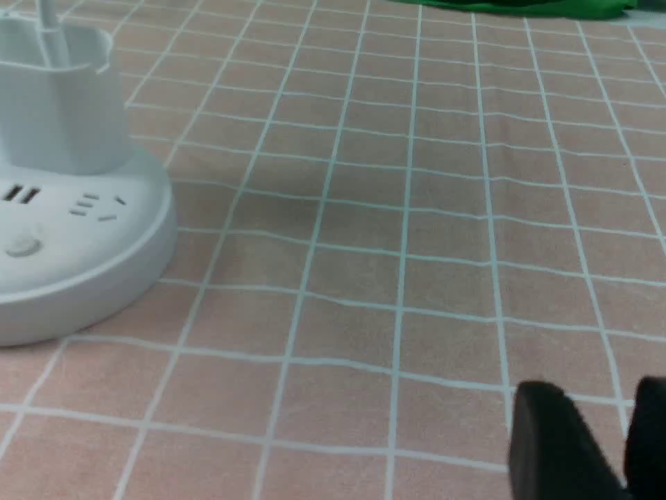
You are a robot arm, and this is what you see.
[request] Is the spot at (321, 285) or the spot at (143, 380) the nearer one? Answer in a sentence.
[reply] The spot at (143, 380) is in front.
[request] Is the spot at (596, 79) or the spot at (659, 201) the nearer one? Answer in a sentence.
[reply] The spot at (659, 201) is in front.
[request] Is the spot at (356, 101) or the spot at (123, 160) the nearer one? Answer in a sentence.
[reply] The spot at (123, 160) is in front.
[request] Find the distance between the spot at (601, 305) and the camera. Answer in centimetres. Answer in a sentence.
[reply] Its depth is about 31.4 centimetres.
